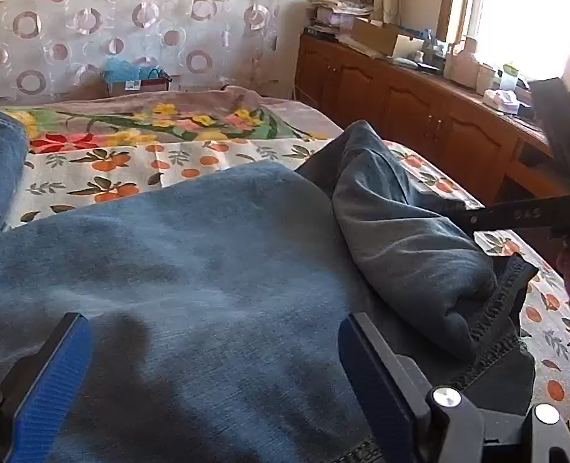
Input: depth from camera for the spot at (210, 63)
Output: The depth is 1.98 m.
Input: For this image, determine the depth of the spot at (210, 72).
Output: Somewhere near 2.00 m.
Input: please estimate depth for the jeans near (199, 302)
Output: Around 0.19 m.
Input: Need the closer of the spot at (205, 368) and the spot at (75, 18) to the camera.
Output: I'd say the spot at (205, 368).
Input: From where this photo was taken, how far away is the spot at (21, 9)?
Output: Roughly 1.30 m from the viewpoint.
